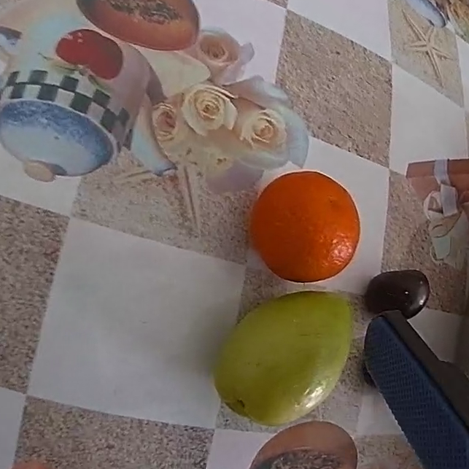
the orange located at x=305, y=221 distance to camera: 14.0 centimetres
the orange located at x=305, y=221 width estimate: 3.8 centimetres
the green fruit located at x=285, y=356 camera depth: 12.3 centimetres
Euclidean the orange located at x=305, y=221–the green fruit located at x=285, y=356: 4.4 centimetres
